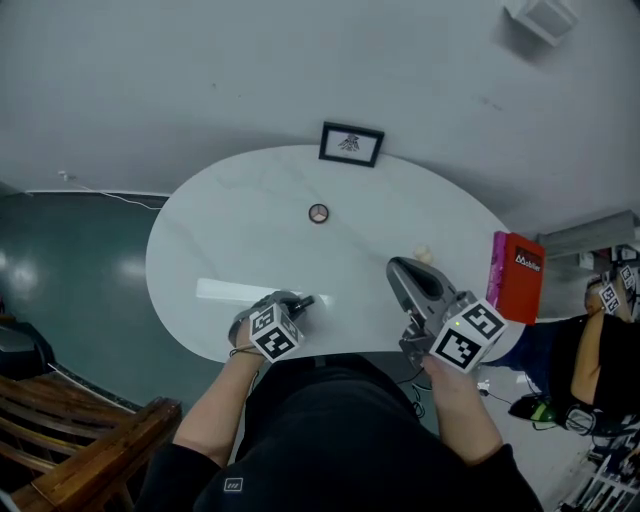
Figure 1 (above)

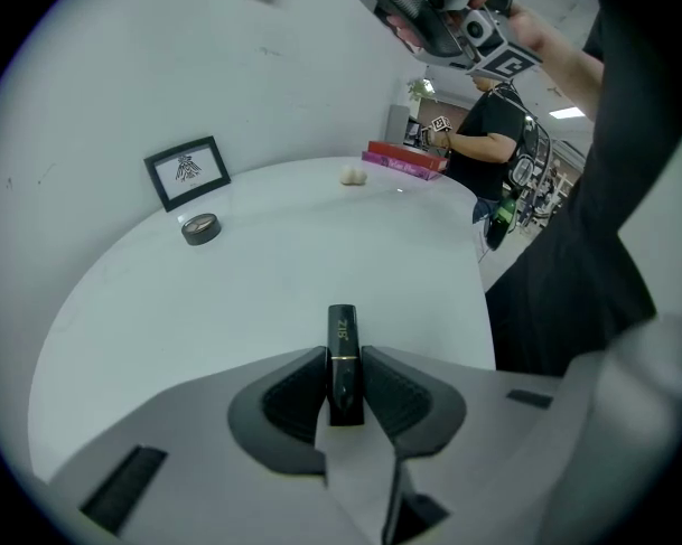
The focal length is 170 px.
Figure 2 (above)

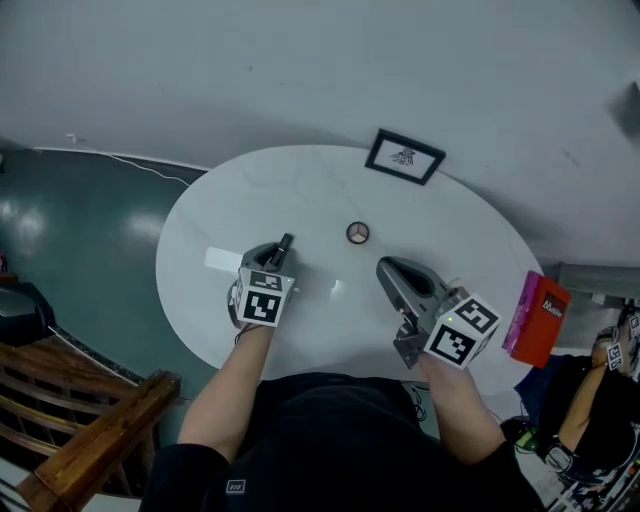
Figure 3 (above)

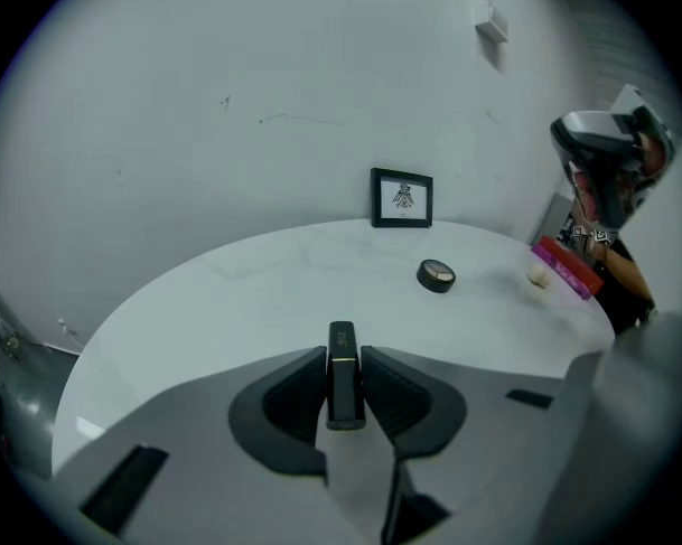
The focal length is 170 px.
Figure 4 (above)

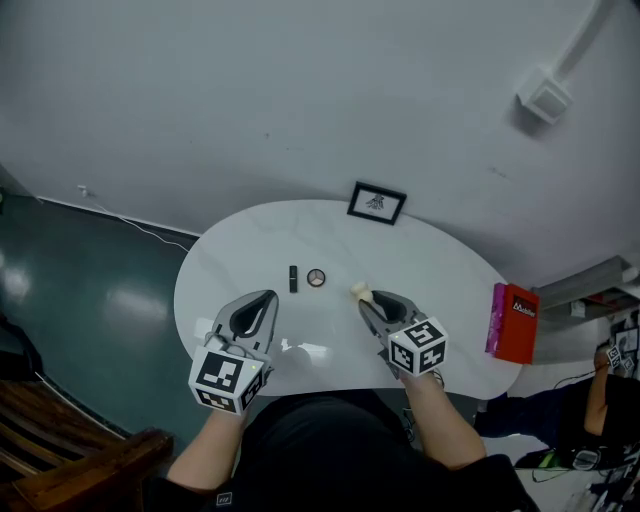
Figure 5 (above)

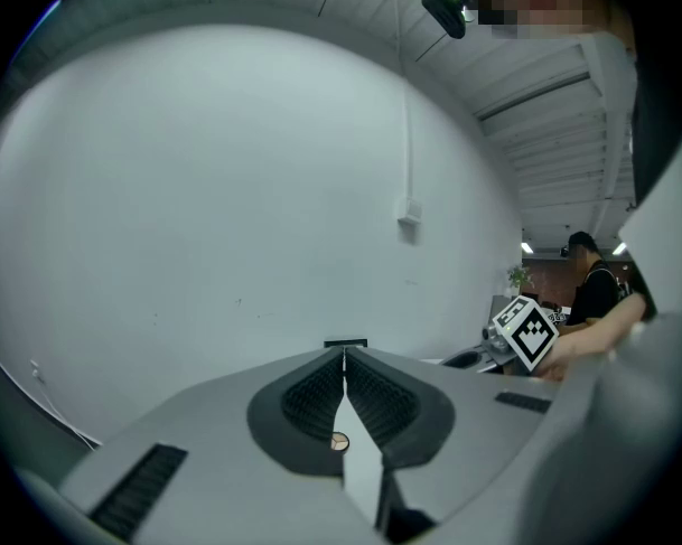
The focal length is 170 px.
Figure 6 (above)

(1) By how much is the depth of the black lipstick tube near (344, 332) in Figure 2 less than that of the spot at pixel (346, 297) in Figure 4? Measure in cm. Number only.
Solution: 6.9
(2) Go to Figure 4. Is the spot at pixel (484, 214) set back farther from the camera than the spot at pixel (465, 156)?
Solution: yes
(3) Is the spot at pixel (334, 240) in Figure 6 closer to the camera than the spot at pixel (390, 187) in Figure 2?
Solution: no
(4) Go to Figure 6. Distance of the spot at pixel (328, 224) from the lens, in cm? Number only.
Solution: 49.0
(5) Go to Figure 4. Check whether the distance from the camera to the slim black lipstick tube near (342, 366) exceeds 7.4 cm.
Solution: yes
